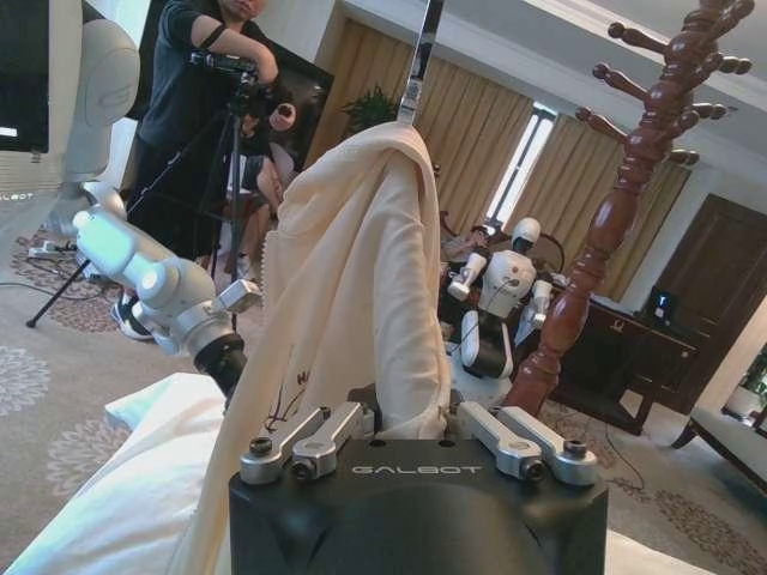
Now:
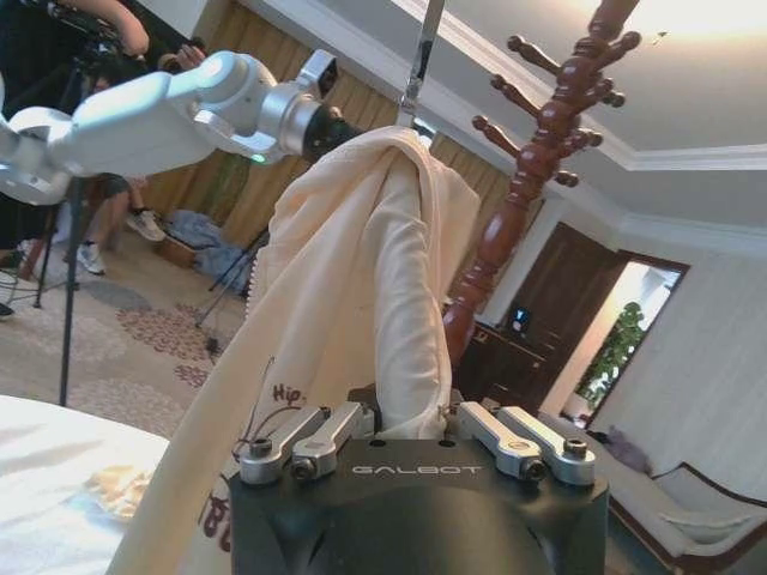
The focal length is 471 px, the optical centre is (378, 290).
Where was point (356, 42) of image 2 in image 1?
[467, 36]
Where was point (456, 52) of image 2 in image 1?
[573, 28]
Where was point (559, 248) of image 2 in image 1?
[710, 224]
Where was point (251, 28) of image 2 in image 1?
[366, 39]
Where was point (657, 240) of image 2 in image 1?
out of view
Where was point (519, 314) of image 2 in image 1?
[661, 299]
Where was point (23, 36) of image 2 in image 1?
[192, 94]
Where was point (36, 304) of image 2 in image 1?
hidden
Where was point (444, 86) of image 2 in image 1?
[563, 65]
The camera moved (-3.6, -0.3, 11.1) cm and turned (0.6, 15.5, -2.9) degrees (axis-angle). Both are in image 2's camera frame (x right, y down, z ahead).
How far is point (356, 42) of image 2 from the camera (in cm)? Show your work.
In image 1: (467, 36)
Lens distortion: small
Corrected for the turn = (467, 36) rotated by (-0.6, -15.5, 2.9) degrees = (351, 48)
Disparity in y = 48 - 42 = 6 px, too small to triangulate
Depth ≈ 401.5 cm
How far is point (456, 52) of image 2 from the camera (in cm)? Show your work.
In image 1: (573, 28)
Lens distortion: small
Corrected for the turn = (573, 28) rotated by (-0.6, -15.5, 2.9) degrees = (447, 59)
Disparity in x = 447 - 456 = -9 px, too small to triangulate
Depth ≈ 342.7 cm
